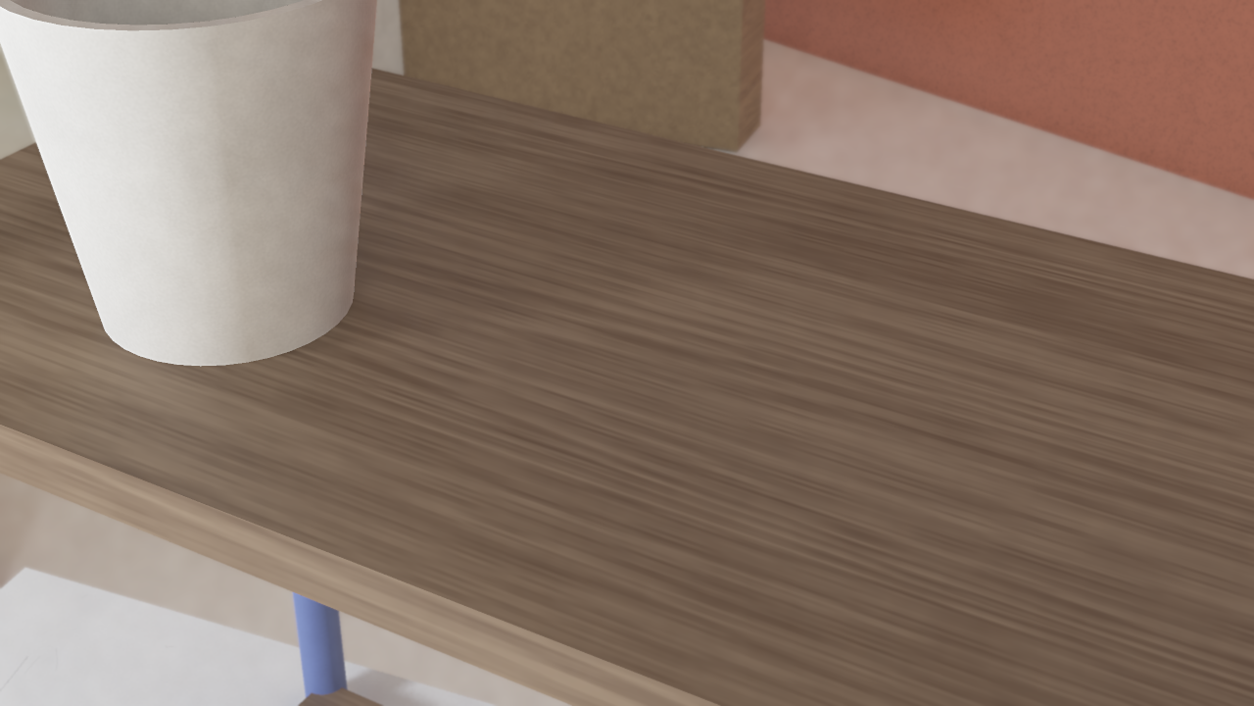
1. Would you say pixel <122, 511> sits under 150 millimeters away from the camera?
No
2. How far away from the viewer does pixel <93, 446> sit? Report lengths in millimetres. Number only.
365
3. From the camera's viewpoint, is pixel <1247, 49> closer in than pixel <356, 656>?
No
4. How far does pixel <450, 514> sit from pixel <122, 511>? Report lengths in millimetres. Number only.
70
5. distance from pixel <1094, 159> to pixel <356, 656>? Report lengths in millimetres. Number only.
1442
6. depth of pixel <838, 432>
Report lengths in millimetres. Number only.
368
